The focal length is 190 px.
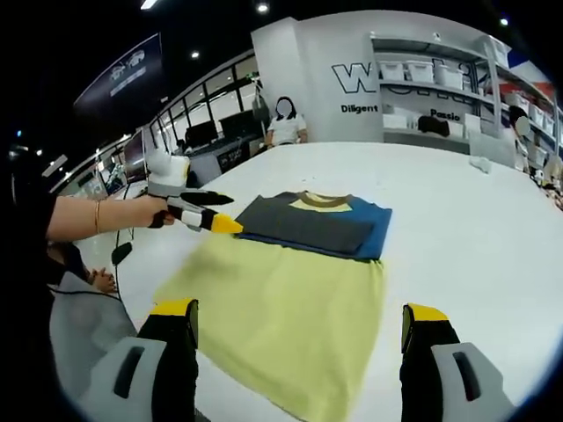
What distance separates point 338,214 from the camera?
37.6 centimetres

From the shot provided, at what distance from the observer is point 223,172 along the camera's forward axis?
2147 millimetres

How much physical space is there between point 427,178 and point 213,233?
63.4 centimetres

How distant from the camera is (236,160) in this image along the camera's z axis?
2.257 meters

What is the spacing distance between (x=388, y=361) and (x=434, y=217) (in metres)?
0.305

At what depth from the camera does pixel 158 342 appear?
2.18 inches

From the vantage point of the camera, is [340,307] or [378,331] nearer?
[378,331]

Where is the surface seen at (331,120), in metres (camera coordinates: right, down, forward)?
(0.559, -1.450, 2.337)

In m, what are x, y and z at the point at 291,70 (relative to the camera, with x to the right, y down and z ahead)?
(-0.007, -2.027, 1.896)

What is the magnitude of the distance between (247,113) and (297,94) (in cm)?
133.5

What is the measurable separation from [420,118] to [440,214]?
1.828 meters

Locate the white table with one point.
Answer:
(457, 237)

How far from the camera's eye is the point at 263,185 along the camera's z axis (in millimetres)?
608

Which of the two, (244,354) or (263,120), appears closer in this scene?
(244,354)

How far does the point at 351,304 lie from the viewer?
0.211 metres

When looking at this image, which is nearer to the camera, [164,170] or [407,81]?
[164,170]

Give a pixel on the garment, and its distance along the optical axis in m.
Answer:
[299,281], 0.258 m

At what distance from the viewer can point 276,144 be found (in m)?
2.135

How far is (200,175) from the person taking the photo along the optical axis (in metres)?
2.249
